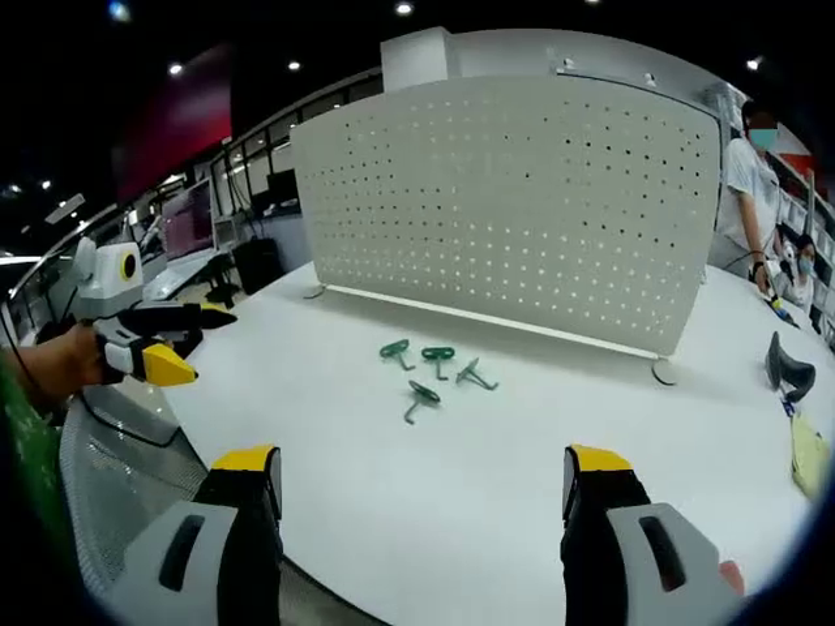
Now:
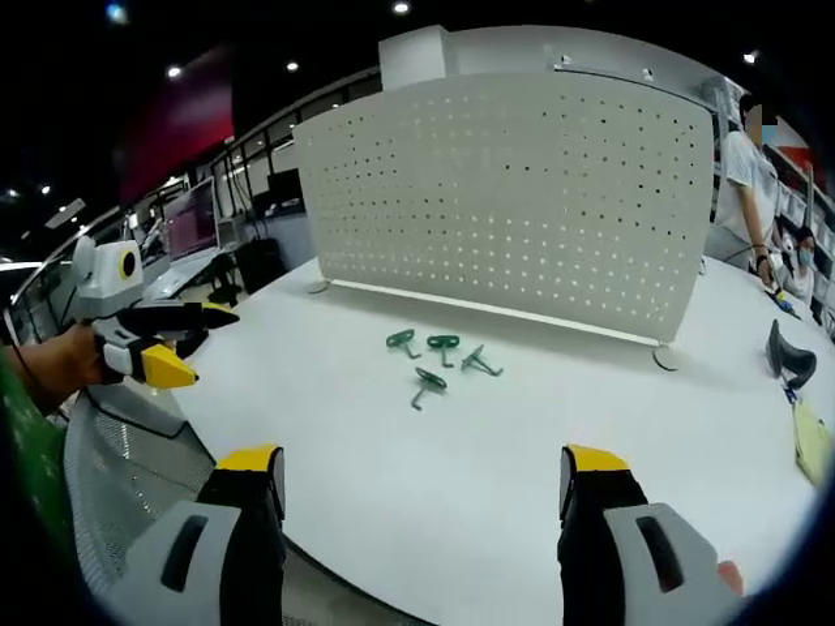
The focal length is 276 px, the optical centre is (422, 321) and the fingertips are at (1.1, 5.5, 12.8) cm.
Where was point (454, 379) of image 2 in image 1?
[448, 392]
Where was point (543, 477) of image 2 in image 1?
[540, 489]
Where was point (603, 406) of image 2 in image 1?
[600, 421]
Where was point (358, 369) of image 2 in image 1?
[351, 379]
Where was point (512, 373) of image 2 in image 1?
[507, 387]
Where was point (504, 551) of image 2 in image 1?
[499, 561]
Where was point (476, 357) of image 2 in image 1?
[471, 371]
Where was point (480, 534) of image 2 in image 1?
[475, 546]
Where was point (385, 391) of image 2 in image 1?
[380, 401]
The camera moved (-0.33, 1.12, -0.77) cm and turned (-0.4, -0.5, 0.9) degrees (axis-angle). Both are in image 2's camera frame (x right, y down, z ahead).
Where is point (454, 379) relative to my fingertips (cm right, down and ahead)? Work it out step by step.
Match in image 1: (448, 392)
Lens distortion: small
With the camera's turn undone = (448, 392) rotated by (0.4, 0.5, -0.9) degrees = (451, 390)
Disparity in y = 390 - 379 = 11 px
Pixels from centre = 390 - 321 = 69 px
Depth = (focal length × move down - pixels from centre × move ahead) / disparity = (276 × 1.12 - 69 × (-0.77)) / 11 = (309.12 - (-53.13)) / 11 = 362.25 / 11 = 32.9 cm
Right of the camera = (x - centre x) × depth / focal length = (454 - 422) × 32.9 / 276 = 3.8 cm
Down from the camera = (y - centre y) × depth / focal length = (379 - 321) × 32.9 / 276 = 6.9 cm
Offset = (right, down, depth) - fingertips = (3.8, 6.9, 32.9) - (1.1, 5.5, 12.8) = (2.7, 1.4, 20.1) cm
Is that point where the fingertips would close? no
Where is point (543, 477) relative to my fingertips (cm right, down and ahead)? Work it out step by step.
Match in image 1: (540, 489)
Lens distortion: too large to triangulate
Estimated depth ≈ 20.4 cm
Right of the camera ≈ 11.0 cm
Down from the camera ≈ 14.2 cm
Offset = (right, down, depth) - fingertips = (11.0, 14.2, 20.4) - (1.1, 5.5, 12.8) = (9.9, 8.7, 7.6) cm
Is that point where the fingertips would close? no
